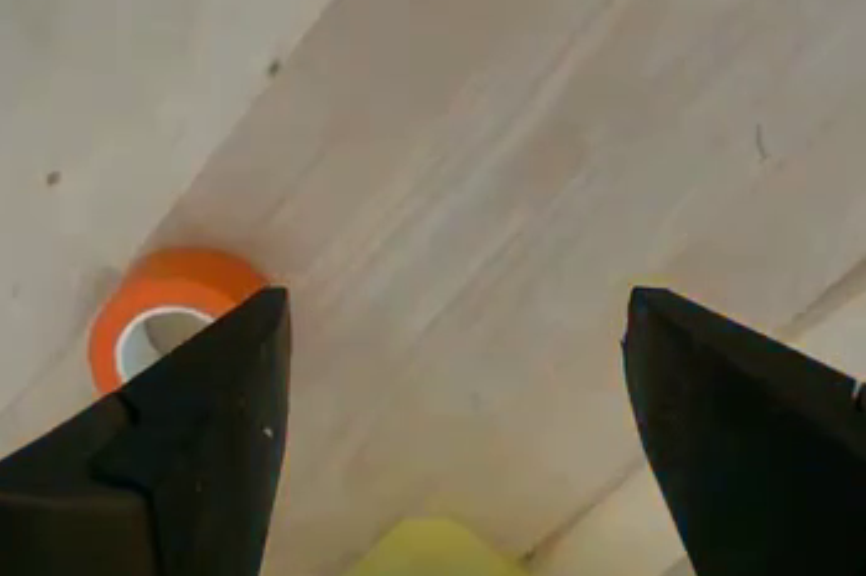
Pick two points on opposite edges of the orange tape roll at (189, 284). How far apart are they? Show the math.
Actual span ≈ 5.5 cm
Edge pixels: (90, 351), (229, 255)
Span in the image = √((229 - 90)² + (351 - 255)²) = 169 px
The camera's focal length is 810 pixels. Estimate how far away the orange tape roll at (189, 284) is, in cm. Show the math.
Distance from the camera = focal length × actual span / span in the image = 810 × 5.5 / 169 = 26.4 cm
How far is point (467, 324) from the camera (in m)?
0.279
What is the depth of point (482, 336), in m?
0.280
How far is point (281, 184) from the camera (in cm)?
26.4
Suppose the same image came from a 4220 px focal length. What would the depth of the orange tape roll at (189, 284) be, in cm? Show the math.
Distance from the camera = focal length × actual span / span in the image = 4220 × 5.5 / 169 = 137.3 cm
